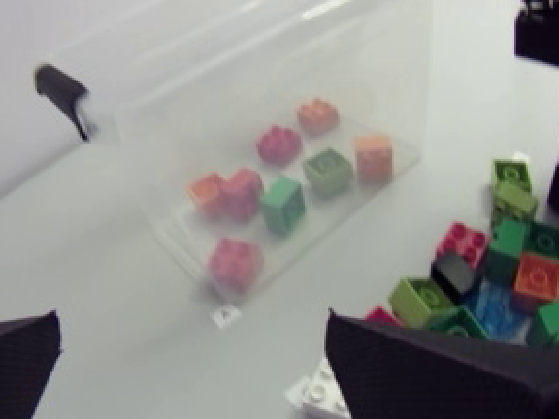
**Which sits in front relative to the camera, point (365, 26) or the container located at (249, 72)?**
The container located at (249, 72).

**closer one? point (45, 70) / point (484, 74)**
Point (45, 70).

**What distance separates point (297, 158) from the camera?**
27.2 centimeters.

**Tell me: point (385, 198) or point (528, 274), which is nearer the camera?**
Point (528, 274).

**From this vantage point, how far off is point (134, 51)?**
32.9 centimeters.

